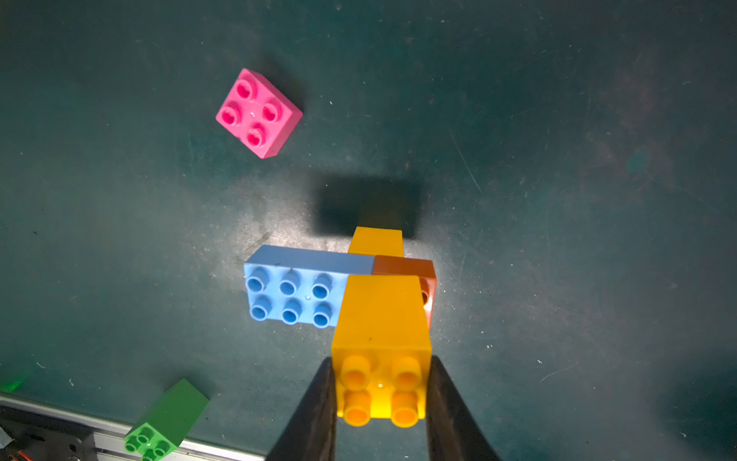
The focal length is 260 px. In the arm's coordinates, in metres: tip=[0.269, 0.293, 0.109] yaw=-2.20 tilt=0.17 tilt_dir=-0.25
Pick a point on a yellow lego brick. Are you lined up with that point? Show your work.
Yellow lego brick: pixel (382, 348)
Where the gripper would land: (375, 374)
Gap right in the picture ~ 0.003 m
Gap up in the picture ~ 0.018 m
Picture right, in the arm's axes = (cos(yaw), sin(yaw)) = (cos(-2.20), sin(-2.20)) = (-0.589, -0.808)
Picture up, in the arm's axes = (-sin(yaw), cos(yaw)) = (0.808, -0.589)
Move = gap right * picture right + gap up * picture up = 0.003 * (-0.589, -0.808) + 0.018 * (0.808, -0.589) = (0.013, -0.013) m
New position = tip + move = (0.269, 0.293) + (0.013, -0.013) = (0.282, 0.280) m
Distance to move = sqrt(0.013**2 + (-0.013)**2) = 0.018 m
Lined up (within 0.02 m)? 0.018 < 0.02, so yes
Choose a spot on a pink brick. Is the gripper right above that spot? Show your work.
Pink brick: pixel (257, 114)
Where the gripper would land: (375, 374)
Gap right in the picture ~ -0.071 m
Gap up in the picture ~ 0.089 m
Picture right, in the arm's axes = (cos(yaw), sin(yaw)) = (cos(-2.20), sin(-2.20)) = (-0.589, -0.808)
Picture up, in the arm's axes = (-sin(yaw), cos(yaw)) = (0.808, -0.589)
Move = gap right * picture right + gap up * picture up = -0.071 * (-0.589, -0.808) + 0.089 * (0.808, -0.589) = (0.114, 0.005) m
New position = tip + move = (0.269, 0.293) + (0.114, 0.005) = (0.383, 0.298) m
Distance to move = sqrt(0.114**2 + 0.005**2) = 0.114 m
Lined up (within 0.02 m)? 0.114 >= 0.02, so no
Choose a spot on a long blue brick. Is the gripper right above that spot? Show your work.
Long blue brick: pixel (295, 281)
Where the gripper would land: (375, 374)
Gap right in the picture ~ -0.041 m
Gap up in the picture ~ 0.014 m
Picture right, in the arm's axes = (cos(yaw), sin(yaw)) = (cos(-2.20), sin(-2.20)) = (-0.589, -0.808)
Picture up, in the arm's axes = (-sin(yaw), cos(yaw)) = (0.808, -0.589)
Move = gap right * picture right + gap up * picture up = -0.041 * (-0.589, -0.808) + 0.014 * (0.808, -0.589) = (0.035, 0.025) m
New position = tip + move = (0.269, 0.293) + (0.035, 0.025) = (0.304, 0.318) m
Distance to move = sqrt(0.035**2 + 0.025**2) = 0.043 m
Lined up (within 0.02 m)? 0.043 >= 0.02, so no
